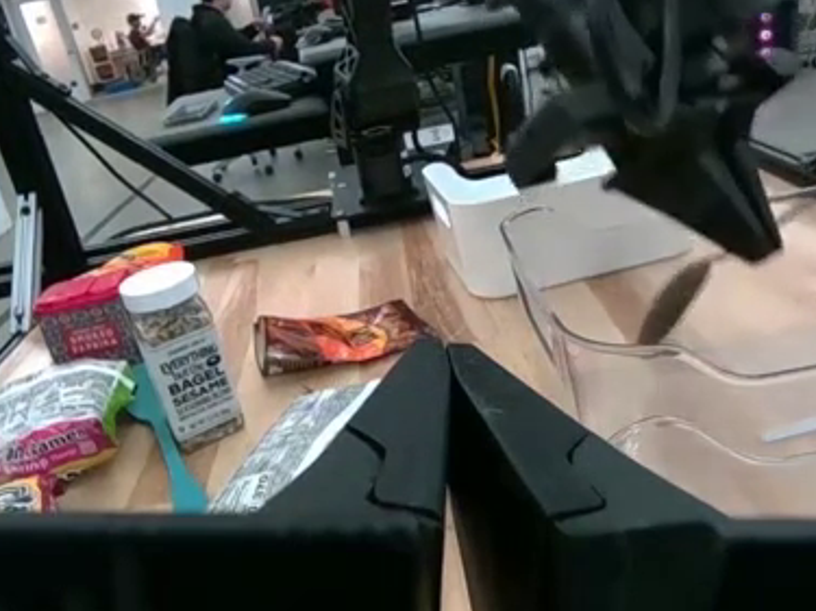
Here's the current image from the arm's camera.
Operator: If the robot collected items in top-down order as shown in the photo, which of the seasoning bottle at [170, 314] or the teal spoon at [179, 488] would be collected later?
Robot: the teal spoon
Operator: Bucketing x into two bins where bin 0 is the right half, which does the white label at [186, 366] fall in, column 0 or column 1?
Robot: column 1
Operator: Which direction, left or right, would a camera pan that heads toward the teal spoon at [179, 488]?
Robot: left
Operator: If the gripper pulled the seasoning bottle at [170, 314] sideways toward itself, which way would the seasoning bottle at [170, 314] slide, right or left, from the camera's view?
Robot: right
Operator: Trimming the picture strip by strip from its top, does the teal spoon at [179, 488] survive longer than the white label at [186, 366]?
Robot: yes
